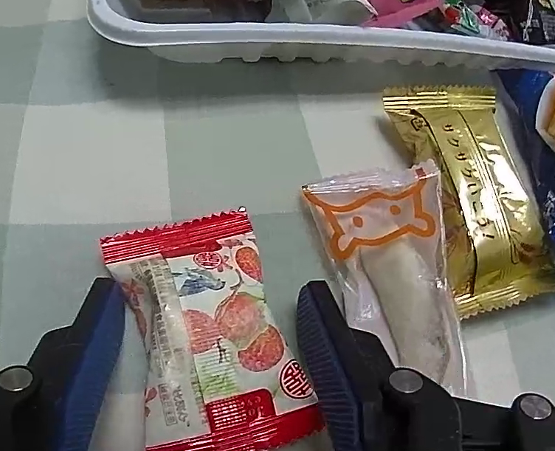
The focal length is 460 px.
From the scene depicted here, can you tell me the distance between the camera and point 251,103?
17.7cm

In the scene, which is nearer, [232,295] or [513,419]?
[513,419]

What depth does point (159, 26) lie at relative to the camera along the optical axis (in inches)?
5.71

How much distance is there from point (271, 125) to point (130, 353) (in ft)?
0.326

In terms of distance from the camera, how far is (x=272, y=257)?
146 millimetres

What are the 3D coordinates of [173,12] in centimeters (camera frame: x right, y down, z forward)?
(-4.5, -9.5, 18.5)

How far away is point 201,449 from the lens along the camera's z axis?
0.107 m

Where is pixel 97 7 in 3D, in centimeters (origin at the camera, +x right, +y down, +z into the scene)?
(-6.5, -8.0, 14.6)

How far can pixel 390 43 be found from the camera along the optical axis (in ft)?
0.555

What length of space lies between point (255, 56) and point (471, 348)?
0.462ft

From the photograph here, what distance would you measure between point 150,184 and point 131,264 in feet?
0.119

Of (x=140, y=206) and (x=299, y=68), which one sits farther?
(x=299, y=68)

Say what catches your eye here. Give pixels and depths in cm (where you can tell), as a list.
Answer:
- clear cat-print packet (394, 280)
- white tray (193, 44): 15.1 cm
- red-and-white snack packet (215, 347): 11.6 cm

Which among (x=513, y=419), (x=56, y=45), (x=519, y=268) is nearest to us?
(x=513, y=419)

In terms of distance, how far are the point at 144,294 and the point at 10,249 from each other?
5.0cm

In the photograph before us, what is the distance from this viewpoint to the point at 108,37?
14.5 centimetres

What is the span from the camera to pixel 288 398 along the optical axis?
0.117 metres

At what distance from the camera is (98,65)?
0.571 ft
